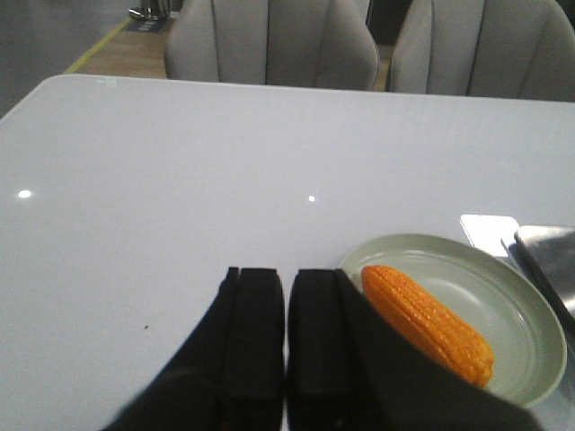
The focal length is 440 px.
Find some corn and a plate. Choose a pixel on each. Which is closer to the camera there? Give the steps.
Corn: at (410, 309), depth ≈ 36.9 cm
Plate: at (473, 283), depth ≈ 44.5 cm
Depths: 36.9 < 44.5
Closer: corn
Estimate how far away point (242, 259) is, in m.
0.46
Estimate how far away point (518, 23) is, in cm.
108.4
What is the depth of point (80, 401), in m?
0.33
